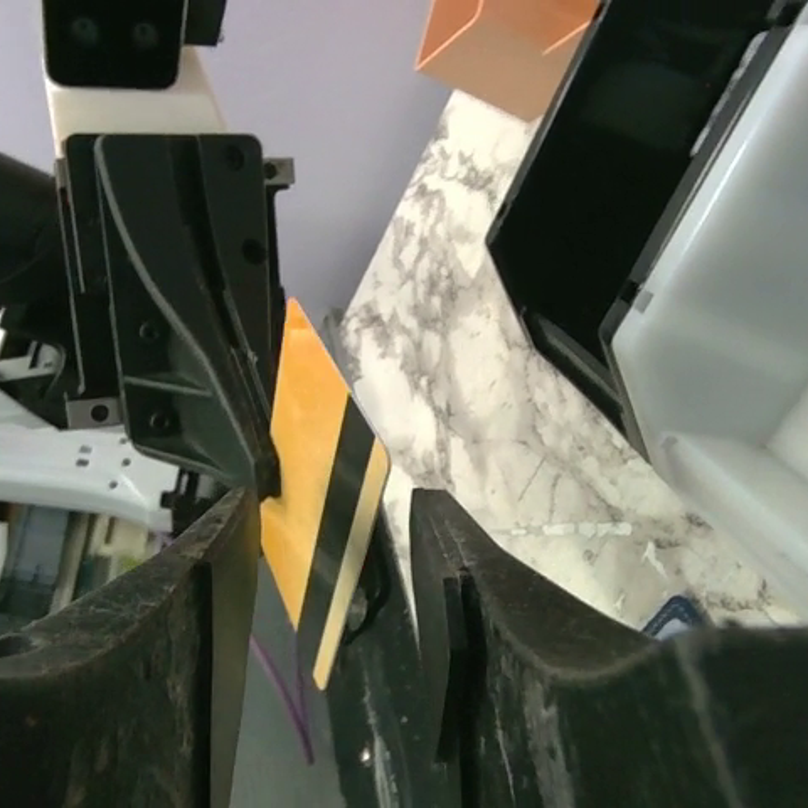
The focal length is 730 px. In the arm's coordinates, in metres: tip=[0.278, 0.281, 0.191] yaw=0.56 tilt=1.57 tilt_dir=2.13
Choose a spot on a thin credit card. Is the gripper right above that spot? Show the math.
Thin credit card: pixel (318, 520)
Where the gripper would land: (343, 500)
Gap right in the image ≈ -0.017 m
Gap up in the image ≈ 0.005 m, ignoring height (the point only appears below the landing spot because of the viewpoint)
Image right, in the arm's axes = (cos(yaw), sin(yaw)) = (cos(0.56), sin(0.56)) = (0.847, 0.531)
Image up, in the arm's axes = (-sin(yaw), cos(yaw)) = (-0.531, 0.847)
Move = gap right × image right + gap up × image up = -0.017 × (0.847, 0.531) + 0.005 × (-0.531, 0.847) = (-0.017, -0.005) m
Goal = tip + move = (0.278, 0.281) + (-0.017, -0.005) = (0.261, 0.276) m
Distance to move = √((-0.017)² + (-0.005)²) = 0.018 m
Lined up (within 0.02 m)? 0.018 < 0.02, so yes
